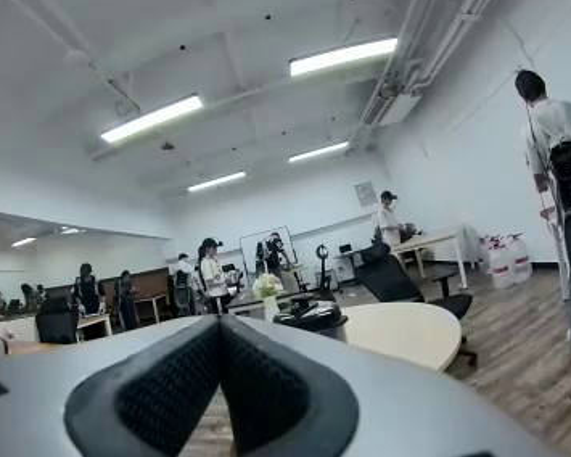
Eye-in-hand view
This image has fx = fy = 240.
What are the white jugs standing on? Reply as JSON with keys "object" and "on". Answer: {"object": "white jugs", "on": "floor"}
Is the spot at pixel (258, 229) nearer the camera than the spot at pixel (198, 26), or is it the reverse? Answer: the spot at pixel (198, 26)
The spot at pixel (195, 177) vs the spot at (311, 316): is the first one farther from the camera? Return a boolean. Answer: true
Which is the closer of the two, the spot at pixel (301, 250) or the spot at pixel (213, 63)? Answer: the spot at pixel (213, 63)
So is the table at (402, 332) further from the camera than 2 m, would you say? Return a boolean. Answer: false
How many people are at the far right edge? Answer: Just one.
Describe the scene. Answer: This is a large white-walled room with a wood-look floor and long ceiling lights, seen past a gripper's dark, textured fingers. Several people stand around it, some wearing dark caps or headgear, among tables and black office chairs.
